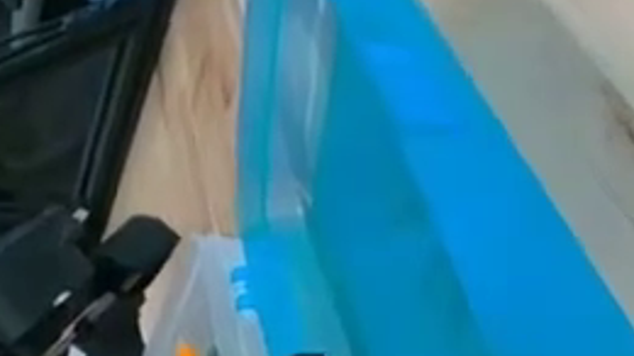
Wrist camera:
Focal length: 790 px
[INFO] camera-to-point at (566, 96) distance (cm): 19
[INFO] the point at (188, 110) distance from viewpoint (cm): 51
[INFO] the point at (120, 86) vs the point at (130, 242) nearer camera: point at (130, 242)
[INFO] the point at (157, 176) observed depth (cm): 56
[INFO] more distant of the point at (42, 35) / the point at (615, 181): point at (42, 35)
